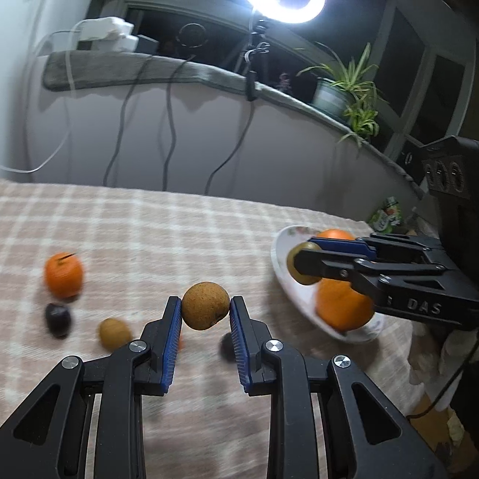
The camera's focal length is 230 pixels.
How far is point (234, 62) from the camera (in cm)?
40.1
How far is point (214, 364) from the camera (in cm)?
16.2
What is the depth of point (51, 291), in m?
0.151
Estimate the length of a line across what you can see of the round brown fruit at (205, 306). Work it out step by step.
Real span ≈ 2.4 cm
Edges: (191, 286), (217, 323)
Apparent span = √((217 − 191)² + (323 − 286)²) = 45 px
